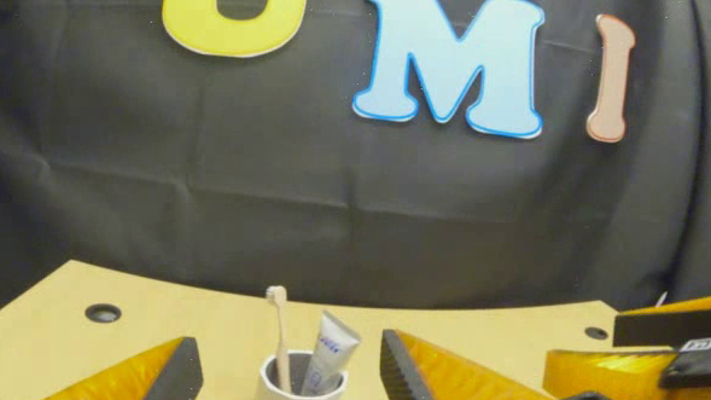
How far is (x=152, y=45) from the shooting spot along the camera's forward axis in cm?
69.4

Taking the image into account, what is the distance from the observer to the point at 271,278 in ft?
2.708

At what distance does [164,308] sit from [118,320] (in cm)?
9.6

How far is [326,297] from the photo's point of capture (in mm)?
850

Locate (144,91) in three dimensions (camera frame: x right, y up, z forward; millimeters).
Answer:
(-452, 263, 713)

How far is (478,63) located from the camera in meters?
0.781

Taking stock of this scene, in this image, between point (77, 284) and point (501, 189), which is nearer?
point (77, 284)

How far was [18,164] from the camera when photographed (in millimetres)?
689

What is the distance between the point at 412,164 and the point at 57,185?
83.0 cm

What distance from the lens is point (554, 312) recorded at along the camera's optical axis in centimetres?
83.2

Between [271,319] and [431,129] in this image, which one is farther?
[431,129]

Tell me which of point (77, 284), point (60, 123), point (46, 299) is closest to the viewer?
point (46, 299)

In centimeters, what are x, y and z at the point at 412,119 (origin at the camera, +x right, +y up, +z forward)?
(12.4, 19.1, 80.1)

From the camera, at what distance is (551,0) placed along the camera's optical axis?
2.447ft

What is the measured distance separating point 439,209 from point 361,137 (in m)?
0.251

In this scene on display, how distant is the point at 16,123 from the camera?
0.667 metres

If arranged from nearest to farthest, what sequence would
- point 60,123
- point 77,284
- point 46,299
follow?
point 46,299 < point 77,284 < point 60,123

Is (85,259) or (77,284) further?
(85,259)

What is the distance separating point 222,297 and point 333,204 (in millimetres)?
316

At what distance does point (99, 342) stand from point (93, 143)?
1.707ft

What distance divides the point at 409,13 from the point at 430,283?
0.687 meters

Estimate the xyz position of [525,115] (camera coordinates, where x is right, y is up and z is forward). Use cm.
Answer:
(39.8, 20.6, 81.0)

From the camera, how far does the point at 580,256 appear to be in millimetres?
932
